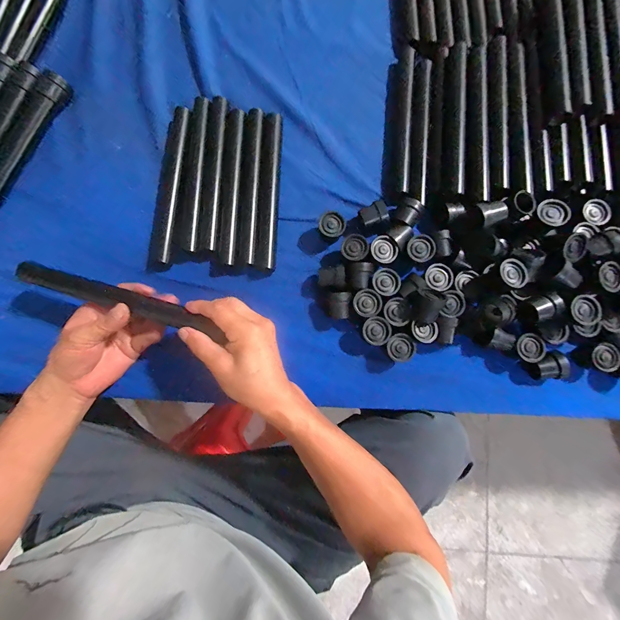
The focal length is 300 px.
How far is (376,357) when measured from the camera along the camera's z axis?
39.4 cm

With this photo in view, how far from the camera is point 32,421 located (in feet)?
1.045

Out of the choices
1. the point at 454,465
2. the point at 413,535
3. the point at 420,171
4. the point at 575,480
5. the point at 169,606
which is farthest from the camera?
the point at 575,480

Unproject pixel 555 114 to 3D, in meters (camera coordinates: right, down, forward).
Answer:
(0.318, -0.254, 0.393)

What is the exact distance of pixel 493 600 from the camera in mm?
968

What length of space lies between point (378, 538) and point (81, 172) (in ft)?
2.007

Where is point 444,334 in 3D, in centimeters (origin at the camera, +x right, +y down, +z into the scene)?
(16.7, 3.1, 37.6)

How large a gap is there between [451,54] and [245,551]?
0.664 metres

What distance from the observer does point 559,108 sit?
38.9 centimetres

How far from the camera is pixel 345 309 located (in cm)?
37.9

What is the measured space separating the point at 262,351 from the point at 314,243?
185mm

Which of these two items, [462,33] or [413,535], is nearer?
[413,535]

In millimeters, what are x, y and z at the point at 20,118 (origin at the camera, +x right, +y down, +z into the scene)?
(-386, -256, 404)

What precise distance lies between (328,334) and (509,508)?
3.462ft

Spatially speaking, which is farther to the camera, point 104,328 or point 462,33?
point 462,33

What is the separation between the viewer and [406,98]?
0.426 meters

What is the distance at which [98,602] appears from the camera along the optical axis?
23.0 centimetres

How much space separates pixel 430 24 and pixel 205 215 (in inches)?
16.50

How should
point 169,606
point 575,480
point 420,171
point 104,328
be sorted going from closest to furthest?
point 169,606, point 104,328, point 420,171, point 575,480

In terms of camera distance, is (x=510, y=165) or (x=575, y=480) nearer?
(x=510, y=165)

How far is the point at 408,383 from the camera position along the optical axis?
39.4cm

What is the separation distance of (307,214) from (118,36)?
0.383m

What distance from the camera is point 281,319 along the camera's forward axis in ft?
1.339
